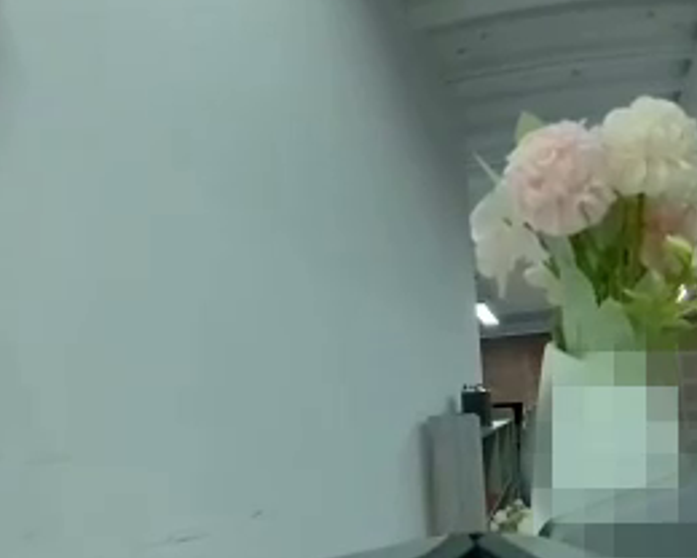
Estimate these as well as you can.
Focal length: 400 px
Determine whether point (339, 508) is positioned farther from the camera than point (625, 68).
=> no
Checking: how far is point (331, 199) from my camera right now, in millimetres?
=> 762 millimetres
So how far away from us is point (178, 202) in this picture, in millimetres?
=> 453 millimetres
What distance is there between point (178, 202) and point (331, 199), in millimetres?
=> 349 millimetres
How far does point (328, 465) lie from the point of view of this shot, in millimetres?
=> 600 millimetres
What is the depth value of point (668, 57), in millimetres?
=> 1389 millimetres
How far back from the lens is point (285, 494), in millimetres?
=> 497 millimetres
